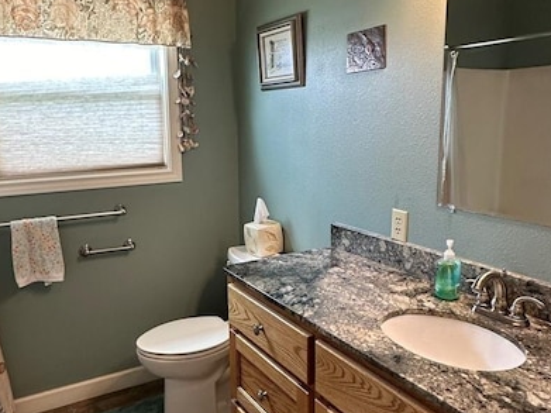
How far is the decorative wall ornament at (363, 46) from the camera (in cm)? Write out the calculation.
Edge pixels: (366, 28), (366, 72)
Actual span ≈ 16.9 cm
Span in the image = 72 - 28 = 44 px
Focal length ≈ 480 px
Distance = focal length * actual span / span in the image = 480 * 16.9 / 44 = 184.4 cm
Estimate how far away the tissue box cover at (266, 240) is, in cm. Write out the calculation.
Edge pixels: (243, 238), (284, 238)
Actual span ≈ 20.2 cm
Span in the image = 284 - 243 = 41 px
Distance = focal length * actual span / span in the image = 480 * 20.2 / 41 = 236.5 cm
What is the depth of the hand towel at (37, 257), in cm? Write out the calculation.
Edge pixels: (37, 218), (37, 284)
Actual span ≈ 31.0 cm
Span in the image = 284 - 218 = 66 px
Distance = focal length * actual span / span in the image = 480 * 31.0 / 66 = 225.5 cm
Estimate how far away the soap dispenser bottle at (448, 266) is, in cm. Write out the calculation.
Edge pixels: (451, 239), (445, 301)
Actual span ≈ 19.3 cm
Span in the image = sqrt((451 - 445)^2 + (301 - 239)^2) = 62 px
Distance = focal length * actual span / span in the image = 480 * 19.3 / 62 = 149.4 cm
